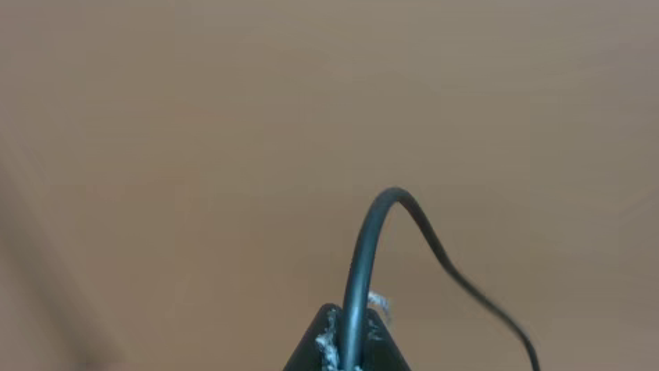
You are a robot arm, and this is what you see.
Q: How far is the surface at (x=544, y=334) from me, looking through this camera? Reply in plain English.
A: The camera is separated from the surface at (x=544, y=334) by 57.9 cm.
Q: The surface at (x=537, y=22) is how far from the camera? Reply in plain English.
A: The surface at (x=537, y=22) has a depth from the camera of 35.3 cm.
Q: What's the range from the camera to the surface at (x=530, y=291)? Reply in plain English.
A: From where the picture was taken, the surface at (x=530, y=291) is about 53.8 cm away.
